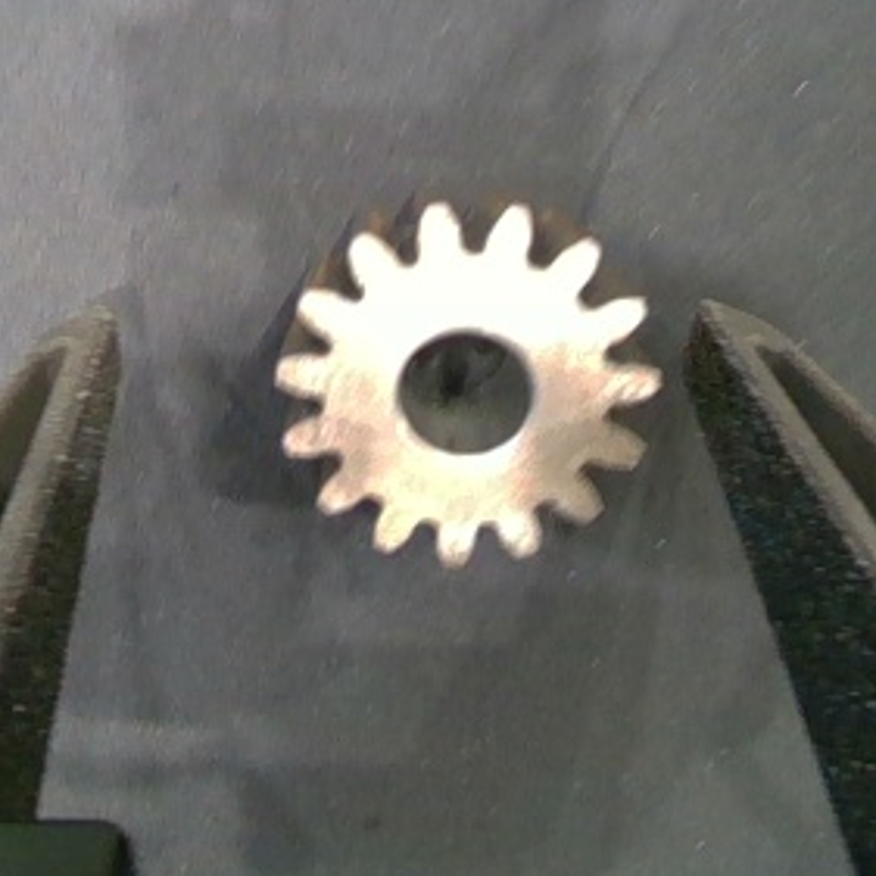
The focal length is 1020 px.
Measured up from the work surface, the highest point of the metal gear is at 2.1 cm.
